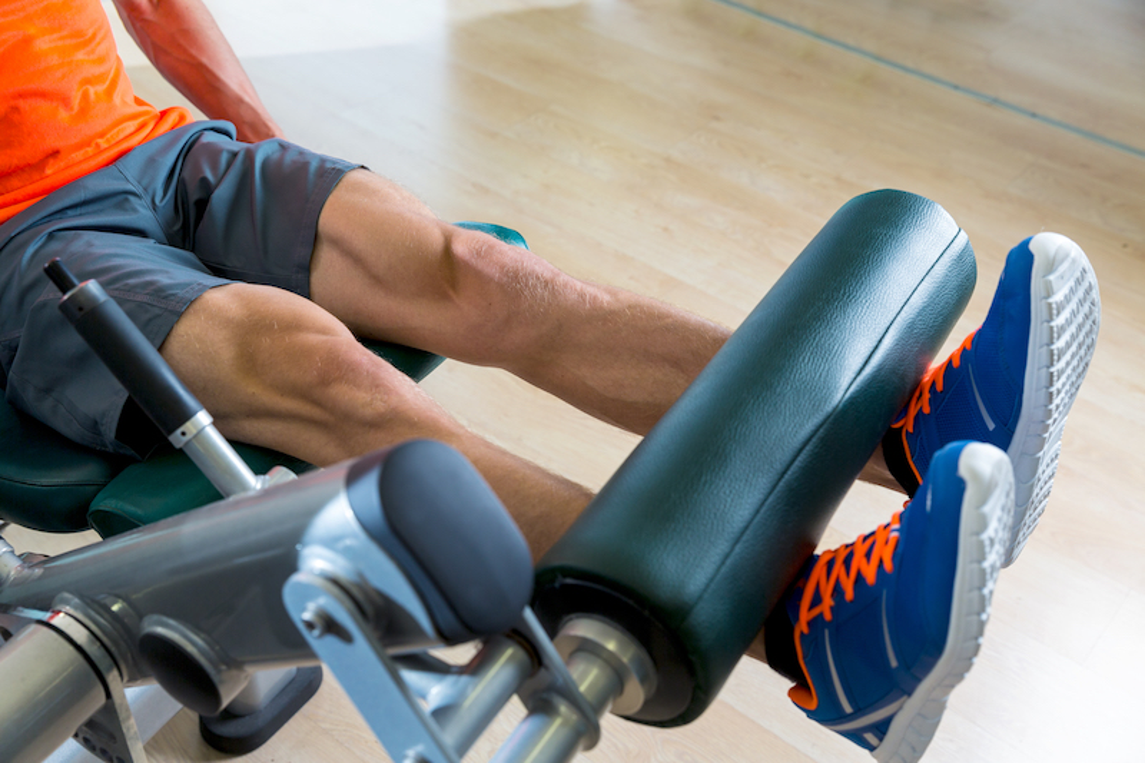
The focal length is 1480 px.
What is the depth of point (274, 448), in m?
1.251
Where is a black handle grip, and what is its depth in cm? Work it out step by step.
Position in the image: (125, 351)
Opposite edges: (49, 262), (185, 423)
Size in the image = sqrt((185 - 49)**2 + (423 - 262)**2) = 211 px
Actual size ~ 12.4 cm
Distance from the camera = focal length * actual size / size in the image = 1480 * 12.4 / 211 = 87.0 cm
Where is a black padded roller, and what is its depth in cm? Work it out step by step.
Position in the image: (762, 448)
Opposite edges: (637, 719), (938, 208)
Size in the image = sqrt((938 - 637)**2 + (719 - 208)**2) = 593 px
Actual size ~ 37.1 cm
Distance from the camera = focal length * actual size / size in the image = 1480 * 37.1 / 593 = 92.6 cm
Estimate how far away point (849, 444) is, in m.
0.974
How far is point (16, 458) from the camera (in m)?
1.237
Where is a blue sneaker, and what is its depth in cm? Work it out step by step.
Position in the image: (1009, 377)
Opposite edges: (912, 494), (1075, 245)
Size in the image = sqrt((1075 - 912)**2 + (494 - 245)**2) = 298 px
Actual size ~ 21.4 cm
Distance from the camera = focal length * actual size / size in the image = 1480 * 21.4 / 298 = 106.3 cm
